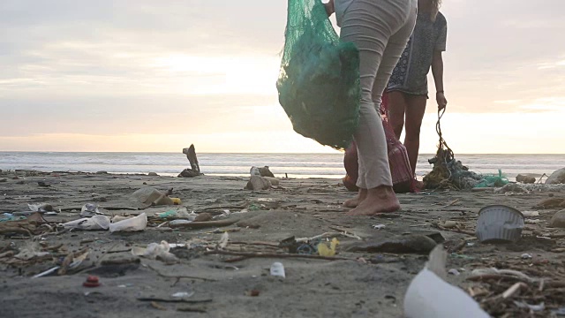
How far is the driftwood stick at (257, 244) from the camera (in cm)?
279.3
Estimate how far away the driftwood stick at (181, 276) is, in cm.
213.5
